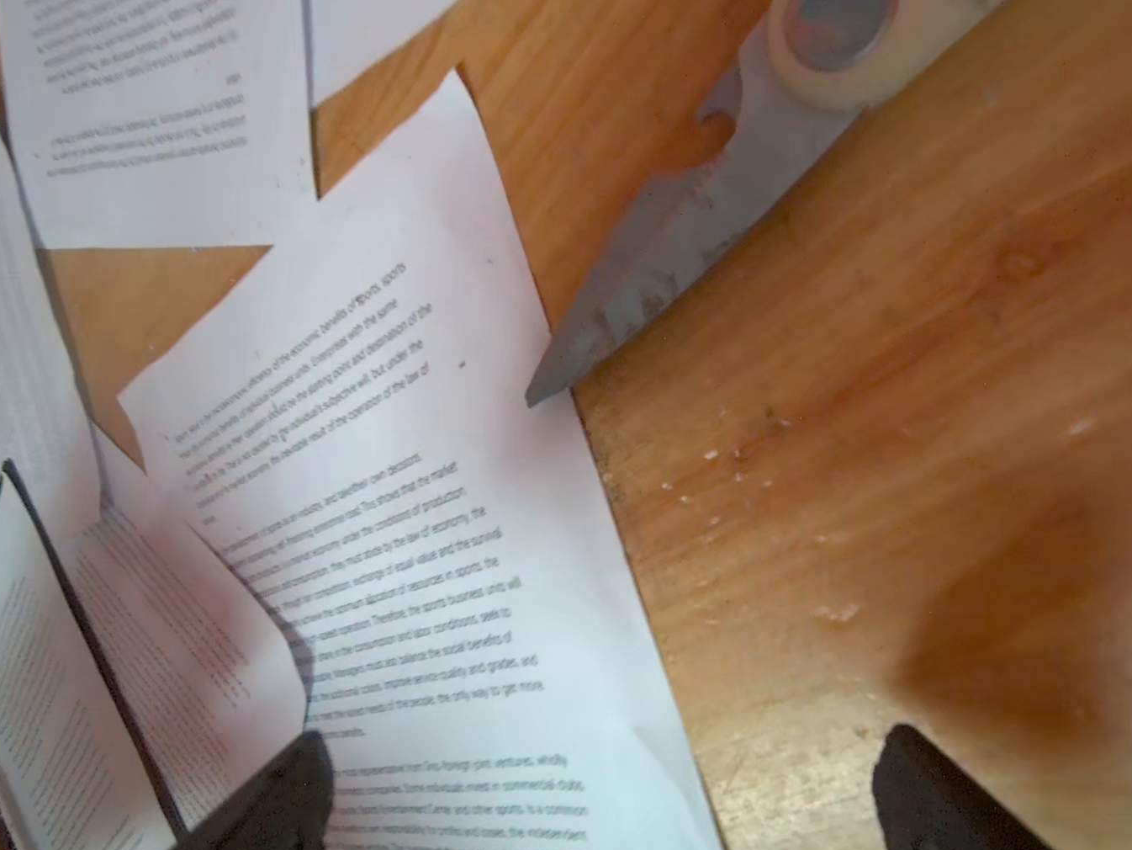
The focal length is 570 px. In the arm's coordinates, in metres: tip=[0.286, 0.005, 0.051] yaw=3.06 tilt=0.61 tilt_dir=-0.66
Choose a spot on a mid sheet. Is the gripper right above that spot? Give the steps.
Mid sheet: at (152, 41)
Spot straight below the gripper: (689, 652)
Gap right in the image ~ -0.197 m
Gap up in the image ~ 0.161 m
Image right, in the arm's axes = (cos(yaw), sin(yaw)) = (cos(3.06), sin(3.06)) = (-0.997, 0.082)
Image up, in the arm's axes = (-sin(yaw), cos(yaw)) = (-0.082, -0.997)
Move = gap right * image right + gap up * image up = -0.197 * (-0.997, 0.082) + 0.161 * (-0.082, -0.997) = (0.183, -0.177) m
Target = tip + move = (0.286, 0.005) + (0.183, -0.177) = (0.469, -0.172) m
Distance to move = sqrt(0.183**2 + (-0.177)**2) = 0.255 m
Lined up (within 0.02 m)? 0.255 >= 0.02, so no
